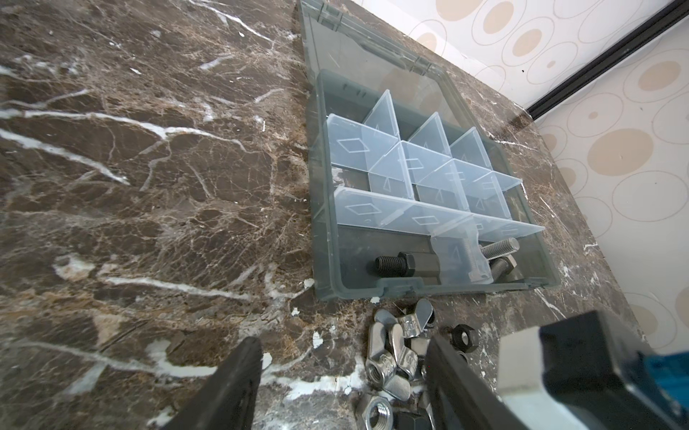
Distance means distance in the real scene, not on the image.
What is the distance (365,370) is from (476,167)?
235 millimetres

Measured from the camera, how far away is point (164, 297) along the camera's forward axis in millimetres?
149

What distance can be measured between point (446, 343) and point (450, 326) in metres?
0.187

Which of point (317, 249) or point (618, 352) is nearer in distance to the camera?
point (618, 352)

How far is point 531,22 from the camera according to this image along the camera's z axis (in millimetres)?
536

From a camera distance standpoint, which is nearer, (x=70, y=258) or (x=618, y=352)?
(x=618, y=352)

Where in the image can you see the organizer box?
[323,223]

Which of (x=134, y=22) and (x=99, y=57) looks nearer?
(x=99, y=57)

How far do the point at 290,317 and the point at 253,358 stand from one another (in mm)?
93

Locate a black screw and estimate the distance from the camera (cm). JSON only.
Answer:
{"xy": [395, 265], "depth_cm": 21.9}

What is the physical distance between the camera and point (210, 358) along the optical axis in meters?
0.147

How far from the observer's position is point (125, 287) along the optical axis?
0.465 ft

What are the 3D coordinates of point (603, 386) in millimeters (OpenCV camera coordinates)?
(82, 51, 76)

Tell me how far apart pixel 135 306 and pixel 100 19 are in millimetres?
225

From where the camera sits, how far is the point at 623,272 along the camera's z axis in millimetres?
537

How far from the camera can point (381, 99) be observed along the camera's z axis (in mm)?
261

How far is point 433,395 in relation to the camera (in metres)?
0.086

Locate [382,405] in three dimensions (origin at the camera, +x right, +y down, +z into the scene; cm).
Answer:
(2.9, 12.9, 17.4)

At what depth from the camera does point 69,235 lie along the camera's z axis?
14.0 centimetres
